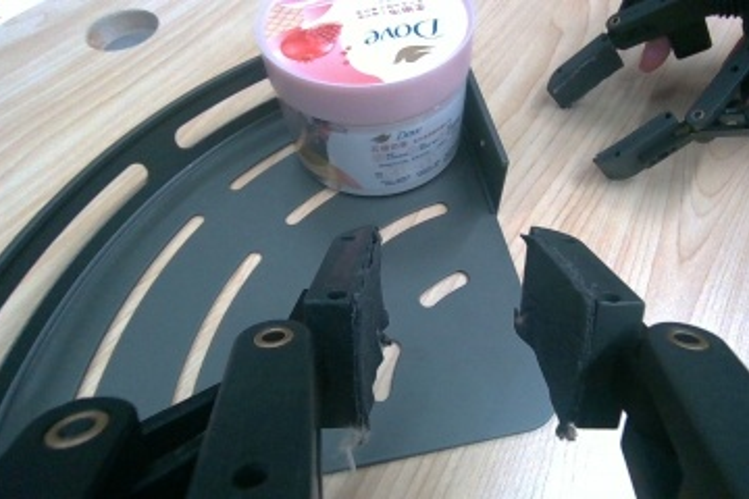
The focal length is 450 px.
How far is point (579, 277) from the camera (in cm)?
8.2
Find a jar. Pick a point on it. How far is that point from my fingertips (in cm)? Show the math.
Where the fingertips would meet: at (450, 280), depth ≈ 11.4 cm
Jar: at (367, 57), depth ≈ 18.4 cm
Ahead = object depth - fingertip depth = 18.4 - 11.4 = 7.0 cm
Right of the fingertips ≈ -2.8 cm
Down from the fingertips ≈ -8.6 cm
Straight-line distance = √(ahead² + right² + down²) = √(7.0² + (-2.8)² + (-8.6)²) = 11.4 cm
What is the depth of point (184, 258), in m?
0.217
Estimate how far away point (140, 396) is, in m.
0.183
